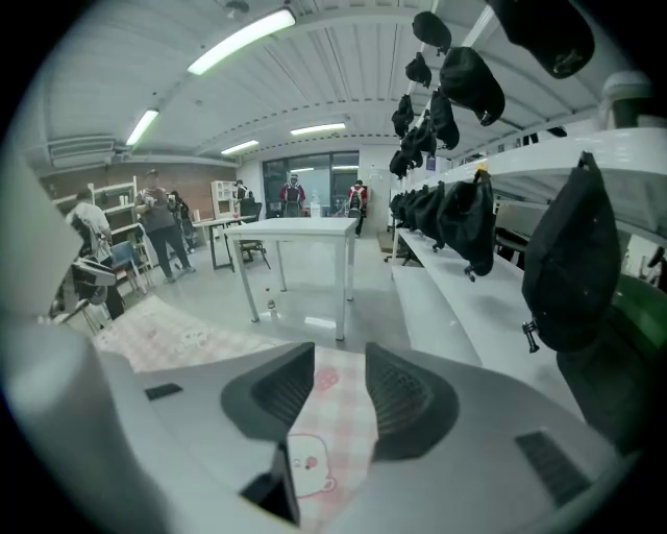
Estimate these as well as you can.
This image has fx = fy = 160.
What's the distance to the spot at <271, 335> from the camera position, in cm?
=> around 104 centimetres
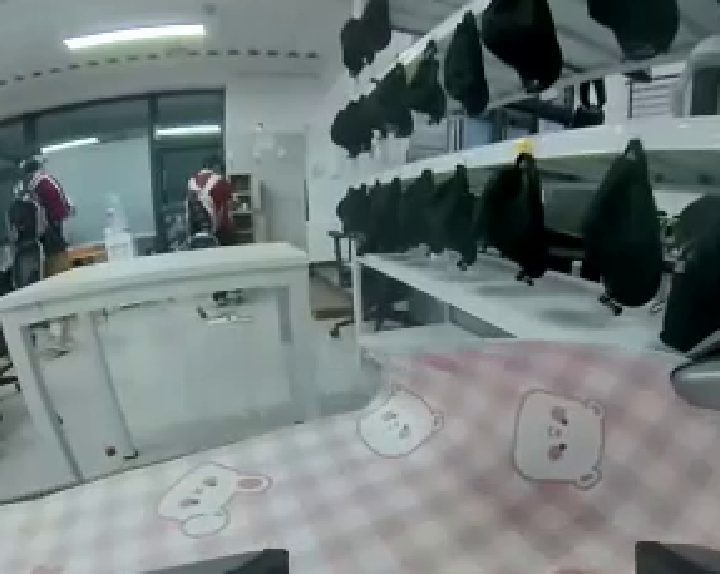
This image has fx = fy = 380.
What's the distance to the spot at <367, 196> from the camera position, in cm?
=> around 171 centimetres
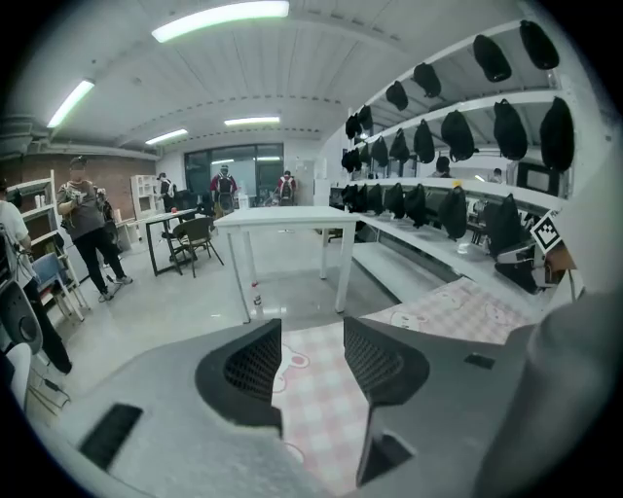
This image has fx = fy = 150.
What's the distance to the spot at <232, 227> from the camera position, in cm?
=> around 71 centimetres
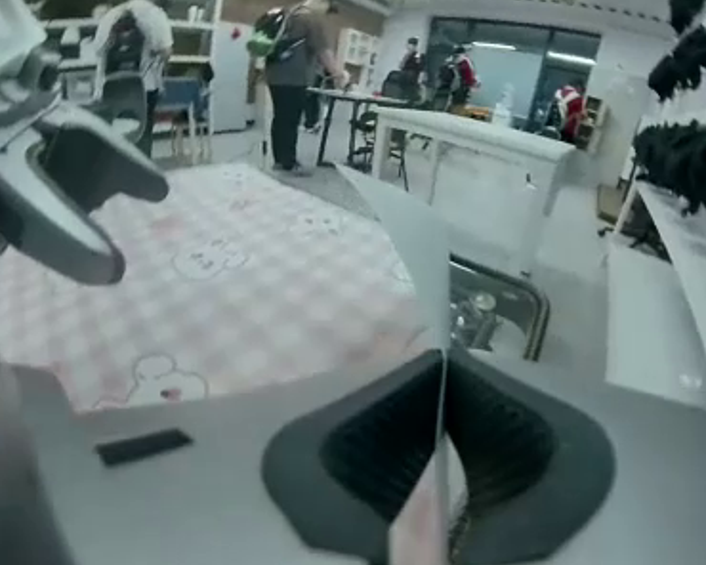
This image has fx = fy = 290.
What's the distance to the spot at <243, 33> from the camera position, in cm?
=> around 303 centimetres
